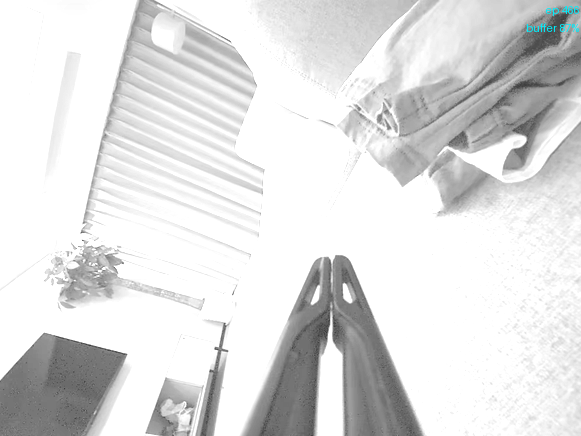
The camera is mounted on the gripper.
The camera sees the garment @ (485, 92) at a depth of 130 millimeters.
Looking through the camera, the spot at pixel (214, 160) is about 3882 millimeters away.
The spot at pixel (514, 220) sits 142 millimeters from the camera.
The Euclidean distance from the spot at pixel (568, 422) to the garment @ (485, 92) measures 141 millimeters.
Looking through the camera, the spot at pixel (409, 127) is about 149 millimeters away.
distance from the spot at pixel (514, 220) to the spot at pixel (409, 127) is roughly 73 millimeters
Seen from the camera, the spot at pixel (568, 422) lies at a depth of 91 millimeters.
